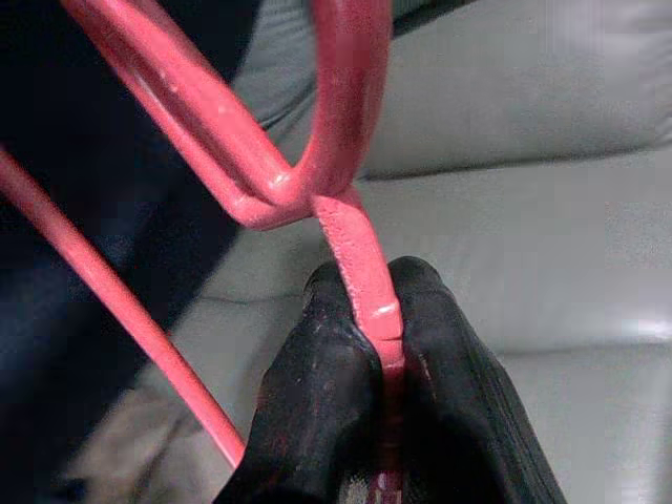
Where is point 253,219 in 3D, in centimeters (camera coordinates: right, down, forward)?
(-1.5, -0.5, 7.8)

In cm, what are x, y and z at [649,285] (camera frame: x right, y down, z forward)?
(30.8, 3.7, 41.6)

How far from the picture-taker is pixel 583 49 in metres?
0.506

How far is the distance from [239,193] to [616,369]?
42.5 cm

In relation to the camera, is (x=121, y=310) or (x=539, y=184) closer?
(x=121, y=310)

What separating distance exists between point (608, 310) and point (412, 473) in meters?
0.439

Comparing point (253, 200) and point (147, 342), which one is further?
point (147, 342)

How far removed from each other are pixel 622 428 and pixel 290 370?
0.397 meters

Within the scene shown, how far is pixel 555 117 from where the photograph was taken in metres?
0.543

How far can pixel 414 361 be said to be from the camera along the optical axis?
63 mm

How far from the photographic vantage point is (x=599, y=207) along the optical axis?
1.642 feet

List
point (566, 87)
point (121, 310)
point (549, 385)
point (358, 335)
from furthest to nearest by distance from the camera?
1. point (566, 87)
2. point (549, 385)
3. point (121, 310)
4. point (358, 335)

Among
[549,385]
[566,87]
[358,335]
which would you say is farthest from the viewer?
[566,87]

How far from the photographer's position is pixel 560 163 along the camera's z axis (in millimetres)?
573

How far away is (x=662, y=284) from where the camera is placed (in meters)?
0.412

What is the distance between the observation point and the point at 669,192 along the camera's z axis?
475 mm

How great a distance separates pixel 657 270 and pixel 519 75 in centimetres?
28.9

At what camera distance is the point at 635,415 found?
350 millimetres

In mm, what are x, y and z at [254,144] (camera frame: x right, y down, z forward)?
(-13, -16, 67)

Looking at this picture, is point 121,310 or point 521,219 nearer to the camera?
point 121,310

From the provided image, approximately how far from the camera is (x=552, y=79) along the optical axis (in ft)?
1.735
